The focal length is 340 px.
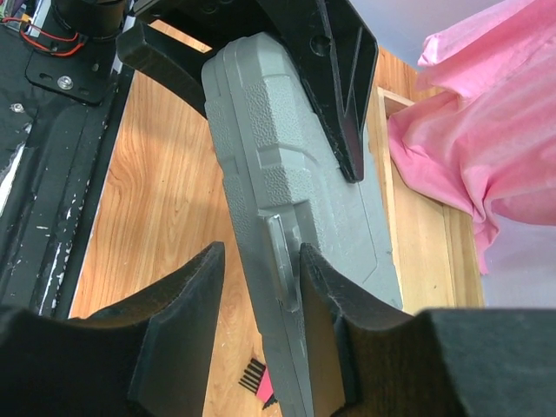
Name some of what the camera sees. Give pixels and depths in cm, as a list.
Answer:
- wooden worktop (148, 201): 37.3 cm
- pink shirt (469, 130): 52.5 cm
- closed grey tool case (287, 148): 14.5 cm
- latch (282, 256): 14.3 cm

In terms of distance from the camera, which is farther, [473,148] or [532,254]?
[532,254]

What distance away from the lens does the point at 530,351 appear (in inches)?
1.22

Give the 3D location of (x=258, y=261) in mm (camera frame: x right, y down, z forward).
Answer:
(-8, 25, 153)

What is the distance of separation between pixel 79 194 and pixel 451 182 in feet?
1.948

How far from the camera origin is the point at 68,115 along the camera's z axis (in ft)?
1.139

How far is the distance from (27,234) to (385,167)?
18.30 inches

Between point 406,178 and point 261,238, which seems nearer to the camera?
point 261,238

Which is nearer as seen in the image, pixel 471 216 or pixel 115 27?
pixel 115 27

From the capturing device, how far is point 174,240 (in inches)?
14.92

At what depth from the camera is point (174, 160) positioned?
1.311 feet

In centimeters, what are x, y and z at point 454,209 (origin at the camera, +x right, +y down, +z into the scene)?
(34.8, 0.7, 65.2)

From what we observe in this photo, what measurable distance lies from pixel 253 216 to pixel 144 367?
9.8 centimetres

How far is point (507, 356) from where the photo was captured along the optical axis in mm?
31

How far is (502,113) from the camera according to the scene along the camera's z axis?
0.478 m

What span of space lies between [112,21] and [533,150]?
0.597m

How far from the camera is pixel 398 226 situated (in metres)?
0.585

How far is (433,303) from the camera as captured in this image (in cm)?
59.0
